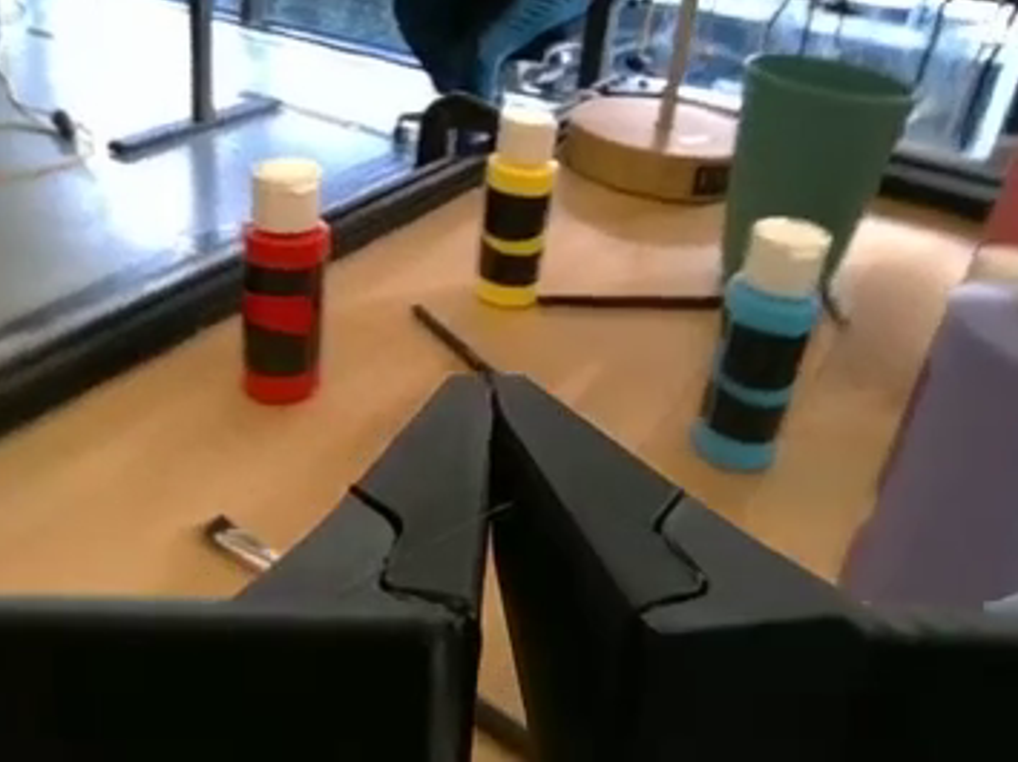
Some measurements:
Operator: Leave the leftmost of the two items and take the other. Which one gets taken, the yellow bottle at pixel (x=521, y=168) or the red paint bottle at pixel (x=286, y=231)?
Robot: The yellow bottle
Operator: Measuring each object's horizontal distance from the right edge of the image, which is closer, the yellow bottle at pixel (x=521, y=168) or the red paint bottle at pixel (x=286, y=231)?
Robot: The yellow bottle
